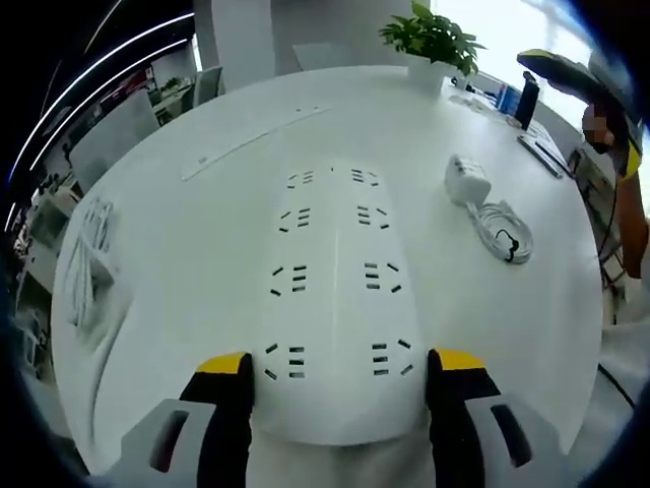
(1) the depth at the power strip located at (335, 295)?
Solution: 0.106 m
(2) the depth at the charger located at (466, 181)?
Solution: 0.166 m
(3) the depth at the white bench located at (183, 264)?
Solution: 0.159 m
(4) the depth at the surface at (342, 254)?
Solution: 0.120 m
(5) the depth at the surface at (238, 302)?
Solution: 0.140 m
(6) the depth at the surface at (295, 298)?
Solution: 0.108 m
